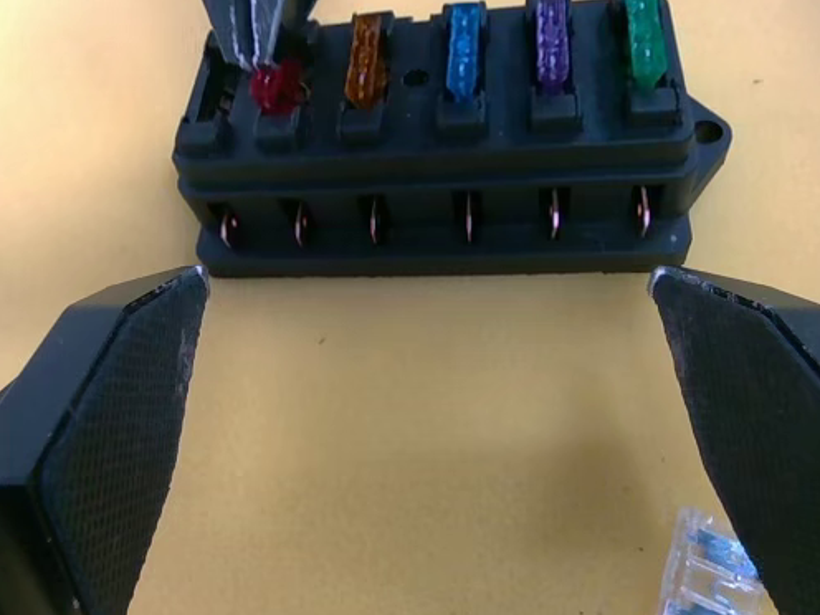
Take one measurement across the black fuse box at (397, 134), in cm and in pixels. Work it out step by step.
Physical size: about 10.7 cm
Opposite edges: (177, 139), (727, 127)
Apparent size = sqrt((727 - 177)^2 + (139 - 127)^2) = 550 px
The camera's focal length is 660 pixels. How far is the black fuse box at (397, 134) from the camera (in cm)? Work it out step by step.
Depth = focal length * physical size / apparent size = 660 * 10.7 / 550 = 12.8 cm
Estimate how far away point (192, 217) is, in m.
0.154
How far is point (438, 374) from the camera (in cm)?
12.4
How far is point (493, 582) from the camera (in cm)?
10.4
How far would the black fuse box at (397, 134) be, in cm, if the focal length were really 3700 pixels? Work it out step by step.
Depth = focal length * physical size / apparent size = 3700 * 10.7 / 550 = 72.0 cm
